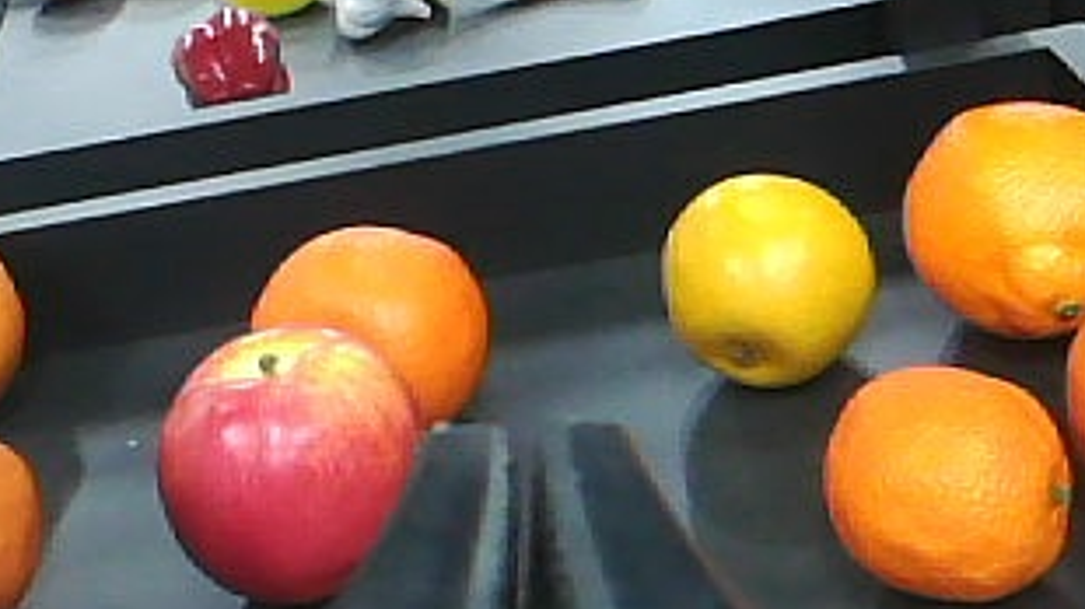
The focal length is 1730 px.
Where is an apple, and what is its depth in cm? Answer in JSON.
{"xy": [288, 435], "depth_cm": 59.6}
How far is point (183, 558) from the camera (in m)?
0.674
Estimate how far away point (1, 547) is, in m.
0.628
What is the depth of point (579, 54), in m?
0.931
